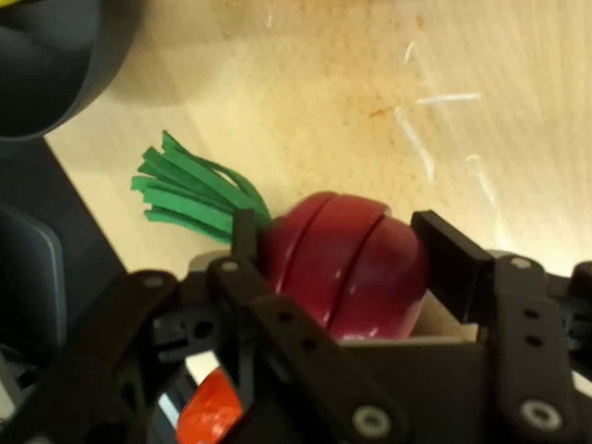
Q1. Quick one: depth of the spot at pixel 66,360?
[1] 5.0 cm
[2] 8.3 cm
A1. [2]

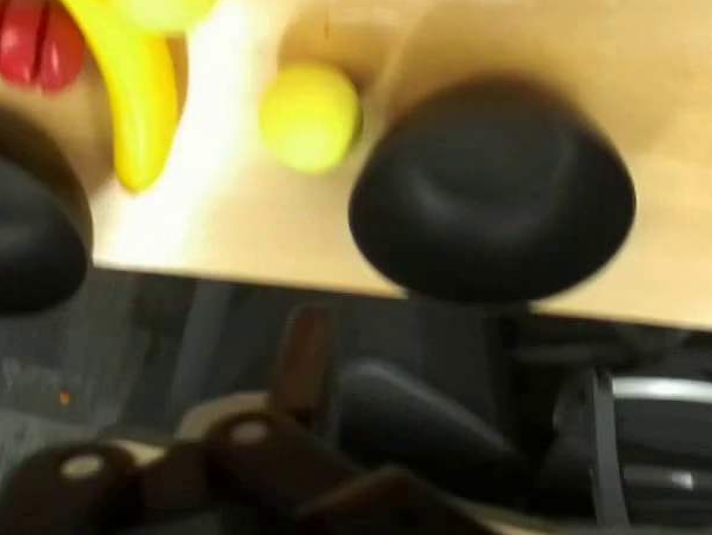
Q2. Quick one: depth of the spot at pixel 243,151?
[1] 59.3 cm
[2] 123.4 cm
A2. [1]

